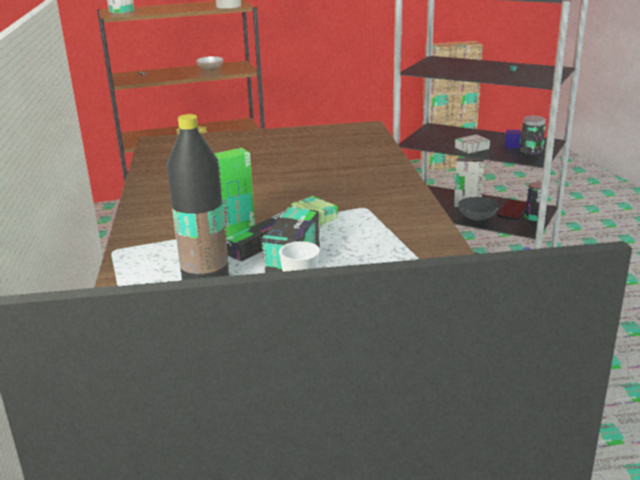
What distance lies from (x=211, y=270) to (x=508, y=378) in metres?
0.580

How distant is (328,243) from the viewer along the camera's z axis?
4.834 ft

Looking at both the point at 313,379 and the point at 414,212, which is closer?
the point at 313,379

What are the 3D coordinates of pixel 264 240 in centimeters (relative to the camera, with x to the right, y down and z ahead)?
(-10.0, 0.1, 132.5)

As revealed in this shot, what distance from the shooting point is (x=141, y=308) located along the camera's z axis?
81.2 centimetres

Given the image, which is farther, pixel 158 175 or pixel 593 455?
pixel 158 175

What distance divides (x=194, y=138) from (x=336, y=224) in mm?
440

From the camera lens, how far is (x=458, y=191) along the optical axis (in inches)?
101.98

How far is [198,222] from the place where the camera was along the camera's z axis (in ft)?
4.099

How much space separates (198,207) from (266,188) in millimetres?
521

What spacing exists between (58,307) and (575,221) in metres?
3.245

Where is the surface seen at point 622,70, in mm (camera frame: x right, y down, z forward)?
(1650, -925, 4000)

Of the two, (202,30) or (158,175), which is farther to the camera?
(202,30)

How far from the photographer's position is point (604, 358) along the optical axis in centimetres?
93.0

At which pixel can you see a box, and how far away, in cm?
[288,233], 133.5 cm

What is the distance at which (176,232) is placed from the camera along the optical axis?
1280mm

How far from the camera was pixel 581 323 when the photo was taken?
2.956 ft

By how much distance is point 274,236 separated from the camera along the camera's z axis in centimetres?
132.6
